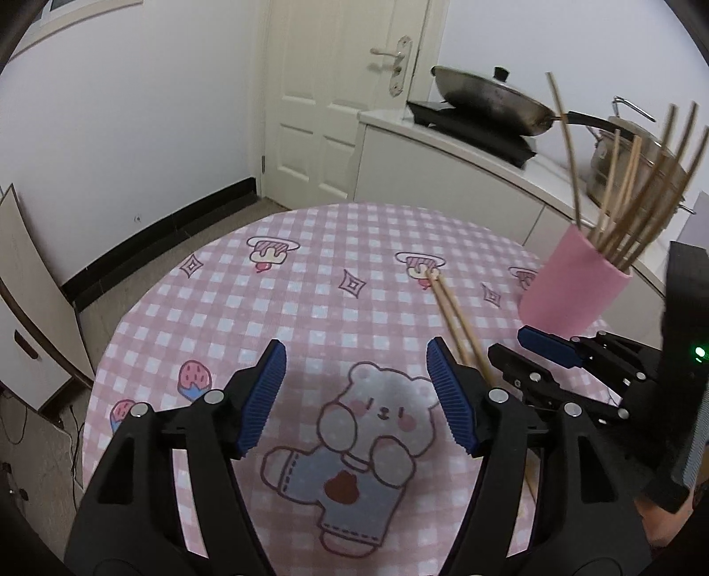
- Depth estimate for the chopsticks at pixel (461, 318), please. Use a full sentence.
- Along the camera's viewing axis, the chopsticks at pixel (461, 318) are 0.229 metres out.
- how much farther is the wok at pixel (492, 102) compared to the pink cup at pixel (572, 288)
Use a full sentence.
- How much farther the wok at pixel (492, 102) is than the pink cup at pixel (572, 288) from the camera: 0.248 metres.
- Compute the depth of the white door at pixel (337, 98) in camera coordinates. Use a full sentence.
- Looking through the camera, the white door at pixel (337, 98) is about 1.004 metres away.
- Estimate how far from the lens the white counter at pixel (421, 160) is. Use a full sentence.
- The distance from the camera to the white counter at pixel (421, 160) is 0.477 metres.
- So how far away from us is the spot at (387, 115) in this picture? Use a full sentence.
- The camera sees the spot at (387, 115) at a depth of 0.519 metres.
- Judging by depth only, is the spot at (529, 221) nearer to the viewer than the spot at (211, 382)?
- nope
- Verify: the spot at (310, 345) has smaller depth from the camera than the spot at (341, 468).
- nope
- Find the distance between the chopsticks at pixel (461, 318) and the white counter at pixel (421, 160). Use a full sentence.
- The segment joining the chopsticks at pixel (461, 318) and the white counter at pixel (421, 160) has a length of 0.355 metres.
